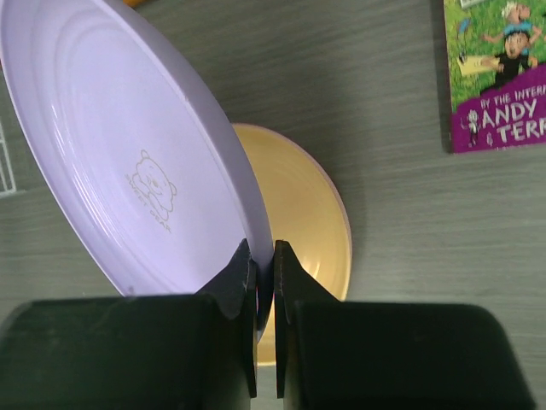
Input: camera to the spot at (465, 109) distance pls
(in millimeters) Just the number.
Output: 220
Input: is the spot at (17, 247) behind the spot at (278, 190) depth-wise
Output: yes
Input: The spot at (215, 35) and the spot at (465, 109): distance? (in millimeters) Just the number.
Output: 220
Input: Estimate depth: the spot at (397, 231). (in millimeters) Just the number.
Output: 269
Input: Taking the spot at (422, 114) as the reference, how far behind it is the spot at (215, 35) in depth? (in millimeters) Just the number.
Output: 54
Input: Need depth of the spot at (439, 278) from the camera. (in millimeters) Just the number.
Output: 261
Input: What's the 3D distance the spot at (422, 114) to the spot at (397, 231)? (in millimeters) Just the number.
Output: 92
